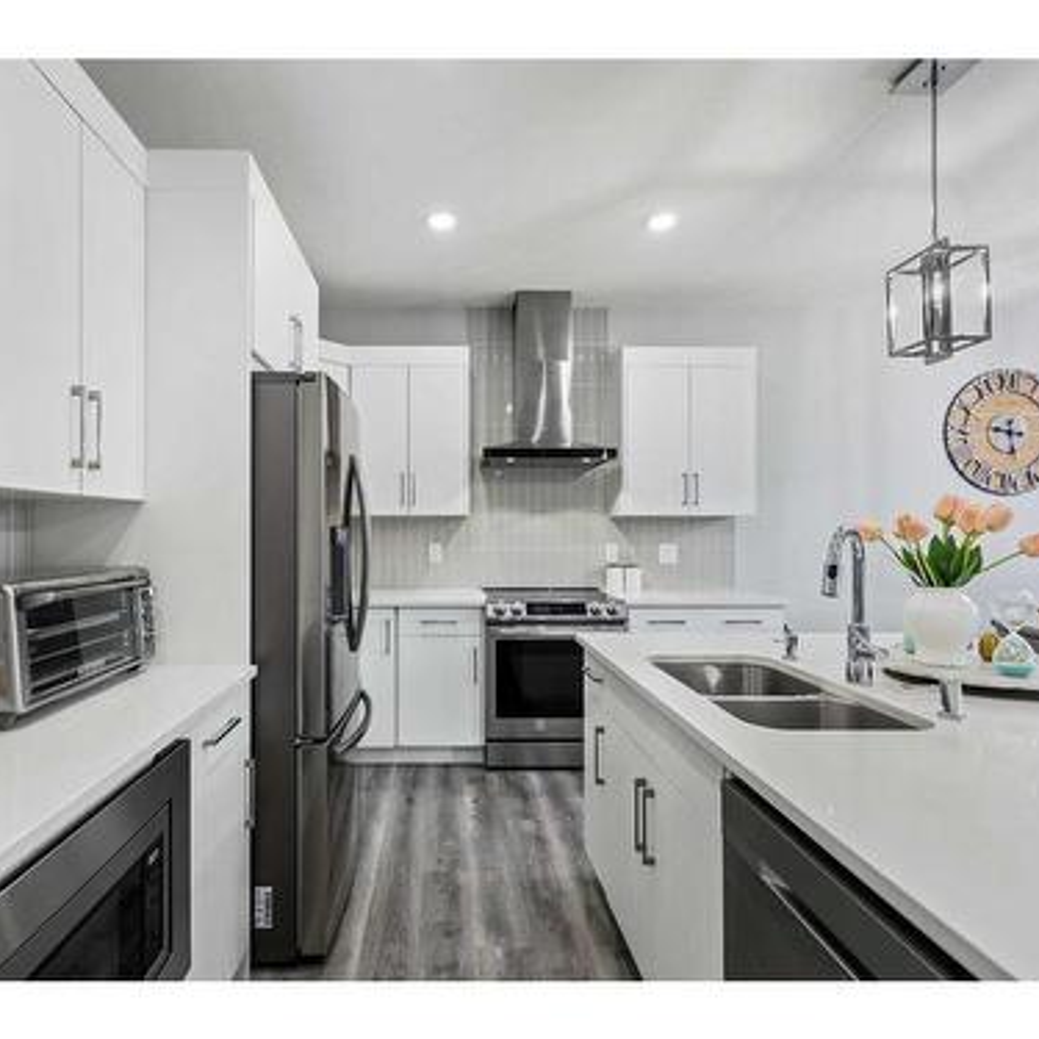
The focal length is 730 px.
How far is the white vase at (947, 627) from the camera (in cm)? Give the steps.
Opposite edges: (903, 625), (981, 625)
Real span ≈ 18.7 cm
Span in pixels = 981 - 903 = 78 px
Distance from the camera = focal length × real span / span in pixels = 730 × 18.7 / 78 = 175.0 cm
